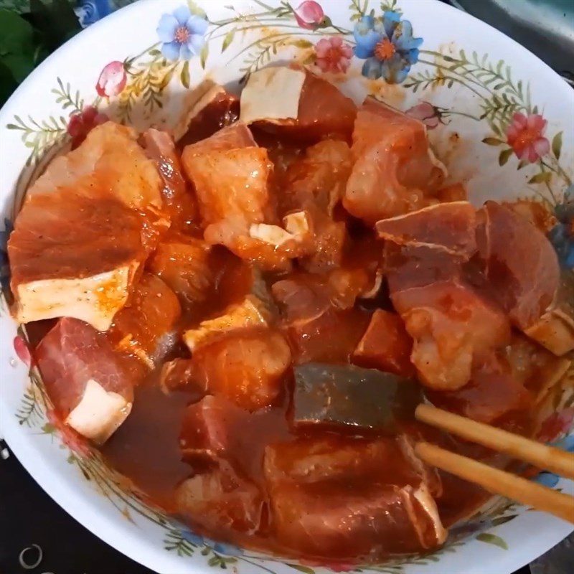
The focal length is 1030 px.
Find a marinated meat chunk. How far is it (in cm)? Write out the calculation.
Position in the image: (346, 509)
Endpoints: (266, 478), (440, 521)
Apparent size = √((440 − 266)² + (521 − 478)²) = 179 px
Real size ≈ 6.6 cm
Distance from the camera = focal length × real size / apparent size = 1030 × 6.6 / 179 = 38.0 cm
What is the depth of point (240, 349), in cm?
41.0
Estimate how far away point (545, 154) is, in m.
0.431
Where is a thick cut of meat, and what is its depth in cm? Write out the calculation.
Position in the image: (87, 229)
Endpoints: (44, 318), (133, 130)
Apparent size = √((133 − 44)² + (318 − 130)²) = 208 px
Real size ≈ 8.1 cm
Distance from the camera = focal length × real size / apparent size = 1030 × 8.1 / 208 = 40.1 cm
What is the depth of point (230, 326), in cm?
41.5
